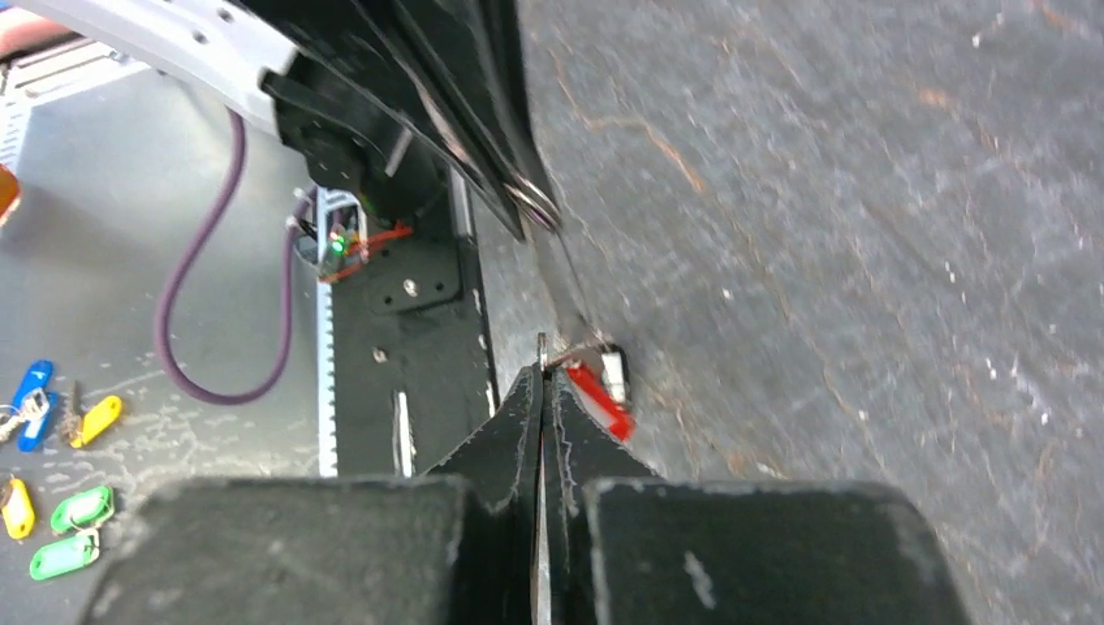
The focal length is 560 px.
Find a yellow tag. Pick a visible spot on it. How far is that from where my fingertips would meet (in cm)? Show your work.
Where the fingertips would meet: pixel (543, 377), depth ≈ 15.0 cm
Yellow tag: pixel (104, 413), depth ≈ 42.8 cm
Ahead = object depth − fingertip depth = 42.8 − 15.0 = 27.8 cm
Right of the fingertips ≈ -33.9 cm
Down from the fingertips ≈ 5.9 cm
Distance = √(ahead² + right² + down²) = √(27.8² + (-33.9)² + 5.9²) = 44.2 cm
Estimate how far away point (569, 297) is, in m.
0.39
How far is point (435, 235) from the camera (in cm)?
41.9
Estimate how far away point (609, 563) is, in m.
0.03
